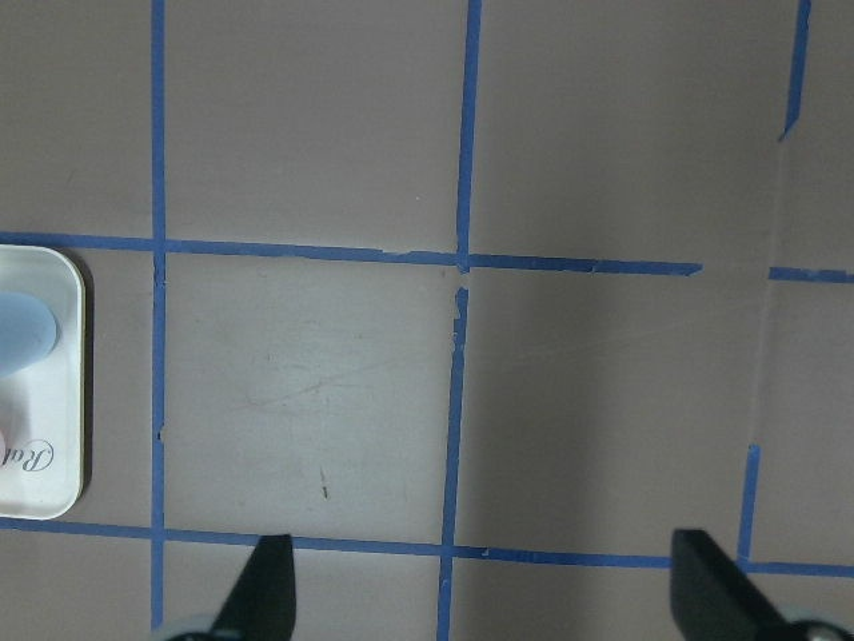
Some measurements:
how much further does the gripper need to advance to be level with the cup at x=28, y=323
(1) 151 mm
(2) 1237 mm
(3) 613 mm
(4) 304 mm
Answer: (4) 304 mm
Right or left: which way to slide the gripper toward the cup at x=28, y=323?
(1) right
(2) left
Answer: (2) left
